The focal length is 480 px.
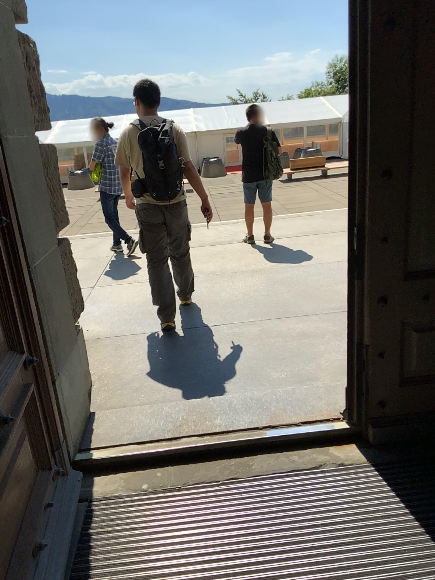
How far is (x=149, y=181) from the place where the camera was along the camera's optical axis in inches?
133

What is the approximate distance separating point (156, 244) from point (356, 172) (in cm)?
198

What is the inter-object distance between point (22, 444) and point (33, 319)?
42 cm

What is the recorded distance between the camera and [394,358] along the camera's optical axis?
2.13m

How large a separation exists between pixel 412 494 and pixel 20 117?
2.16 meters

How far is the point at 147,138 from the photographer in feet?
10.6

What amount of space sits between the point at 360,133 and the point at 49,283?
144cm

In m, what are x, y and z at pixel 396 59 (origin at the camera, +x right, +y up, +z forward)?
(0.66, 0.83, 1.78)

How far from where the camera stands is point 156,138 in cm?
324

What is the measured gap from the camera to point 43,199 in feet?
7.18

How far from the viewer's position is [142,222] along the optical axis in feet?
11.9

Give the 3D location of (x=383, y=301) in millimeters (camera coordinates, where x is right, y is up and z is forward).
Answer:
(711, -76, 2053)

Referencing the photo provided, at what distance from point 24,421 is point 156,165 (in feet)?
6.87

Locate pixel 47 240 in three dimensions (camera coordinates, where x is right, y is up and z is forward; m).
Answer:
(-0.76, 0.20, 2.16)

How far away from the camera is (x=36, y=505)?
5.45ft

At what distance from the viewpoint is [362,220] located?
6.33 feet

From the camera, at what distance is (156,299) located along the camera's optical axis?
11.8 feet
